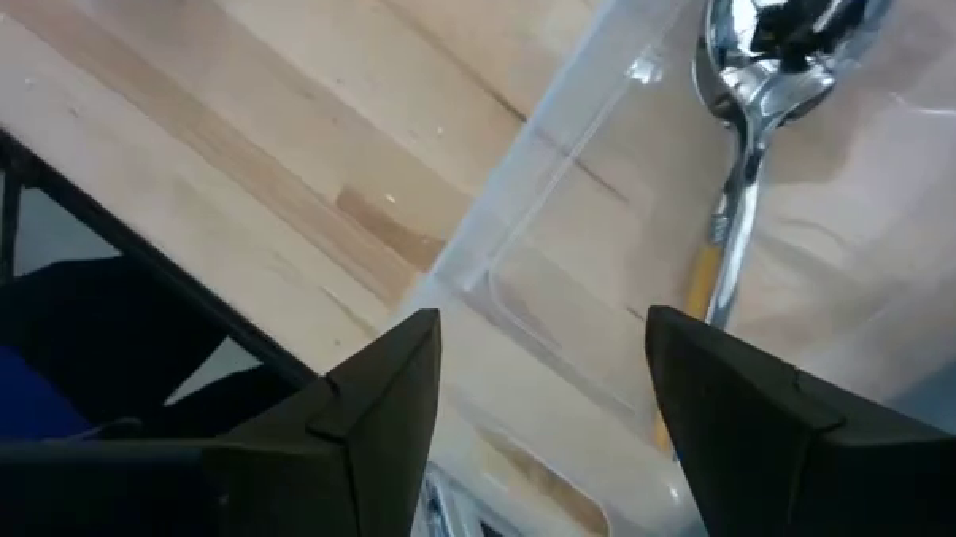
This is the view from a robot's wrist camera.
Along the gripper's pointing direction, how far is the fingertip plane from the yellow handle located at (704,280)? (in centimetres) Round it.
8

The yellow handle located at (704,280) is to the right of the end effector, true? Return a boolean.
True

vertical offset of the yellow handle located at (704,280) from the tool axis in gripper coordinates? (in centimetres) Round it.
2 down

